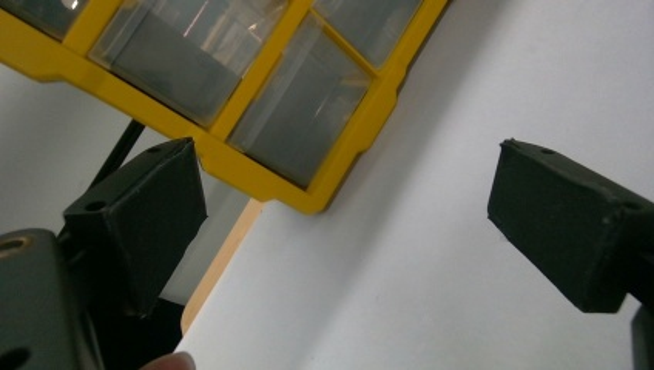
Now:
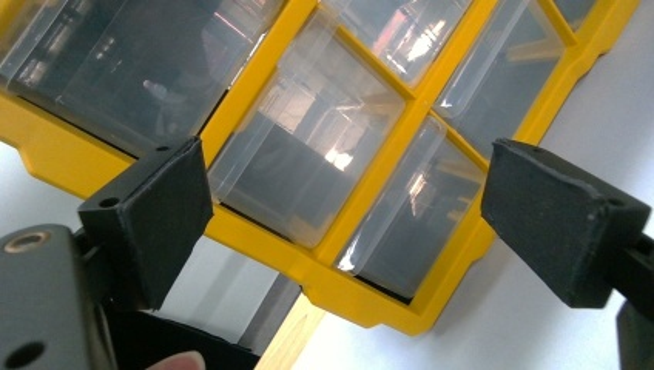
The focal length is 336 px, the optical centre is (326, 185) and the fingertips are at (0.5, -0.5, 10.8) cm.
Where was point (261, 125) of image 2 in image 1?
[141, 5]
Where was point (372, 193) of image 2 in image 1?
[258, 79]
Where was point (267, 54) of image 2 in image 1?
out of view
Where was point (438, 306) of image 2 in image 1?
[328, 189]
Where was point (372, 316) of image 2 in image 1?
[265, 191]
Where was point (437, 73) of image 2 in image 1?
out of view
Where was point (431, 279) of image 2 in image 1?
[322, 169]
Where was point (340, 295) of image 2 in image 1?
[231, 166]
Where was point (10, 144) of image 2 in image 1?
out of view
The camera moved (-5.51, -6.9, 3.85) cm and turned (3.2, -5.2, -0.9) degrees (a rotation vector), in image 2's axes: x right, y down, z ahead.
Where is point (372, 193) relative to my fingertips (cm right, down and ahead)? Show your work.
In image 1: (258, 79)
Lens distortion: small
With the camera's turn undone = (258, 79) rotated by (-3.2, 5.2, 0.9) degrees = (292, 100)
Disparity in y = 100 - 193 = -93 px
Pixels from centre = 100 - 185 = -85 px
Depth = (focal length * move down - pixels from centre * move ahead) / disparity = (336 * (-6.9) - (-85) * 3.85) / (-93) = (-2318.4 - (-327.25)) / (-93) = -1991.15 / (-93) = 21.4 cm
Right of the camera = (x - centre x) * depth / focal length = (372 - 326) * 21.4 / 336 = 2.9 cm
Down from the camera = (y - centre y) * depth / focal length = (193 - 185) * 21.4 / 336 = 0.5 cm
Offset = (right, down, depth) - fingertips = (2.9, 0.5, 21.4) - (0.5, -0.5, 10.8) = (2.4, 1.0, 10.6) cm
If I closed now, would that point be between the fingertips? no
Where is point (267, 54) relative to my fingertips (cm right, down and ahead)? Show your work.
In image 1: out of view, so can't triangulate
Estimated depth ≈ 17.3 cm
Right of the camera = (x - centre x) * depth / focal length = (267 - 326) * 17.3 / 336 = -3.0 cm
Down from the camera = (y - centre y) * depth / focal length = (54 - 185) * 17.3 / 336 = -6.7 cm
Offset = (right, down, depth) - fingertips = (-3.0, -6.7, 17.3) - (0.5, -0.5, 10.8) = (-3.5, -6.2, 6.5) cm
If I closed now, would that point be between the fingertips? no
